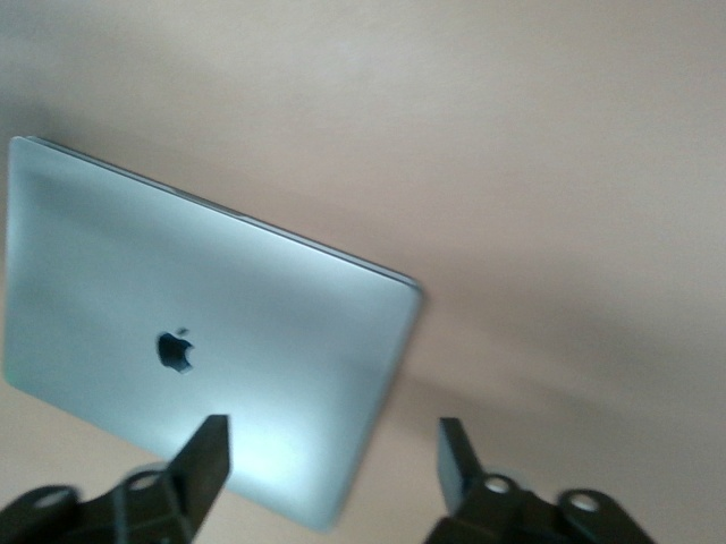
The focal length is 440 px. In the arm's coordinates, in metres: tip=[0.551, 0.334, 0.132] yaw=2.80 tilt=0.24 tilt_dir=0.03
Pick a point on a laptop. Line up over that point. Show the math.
Laptop: at (204, 340)
Spot straight below the gripper: (391, 326)
Offset right in the picture: about -0.136 m
Offset up in the picture: about -0.019 m
Picture right, in the arm's axes = (cos(yaw), sin(yaw)) = (cos(2.80), sin(2.80)) = (-0.942, 0.335)
Picture up, in the arm's axes = (-sin(yaw), cos(yaw)) = (-0.335, -0.942)
Move = offset right * picture right + offset up * picture up = -0.136 * (-0.942, 0.335) + (-0.019) * (-0.335, -0.942) = (0.134, -0.028) m
Target = tip + move = (0.551, 0.334) + (0.134, -0.028) = (0.685, 0.306) m
Distance to move = sqrt(0.134^2 + (-0.028)^2) = 0.137 m
Already lined up (within 0.02 m)? 0.137 >= 0.02, so no
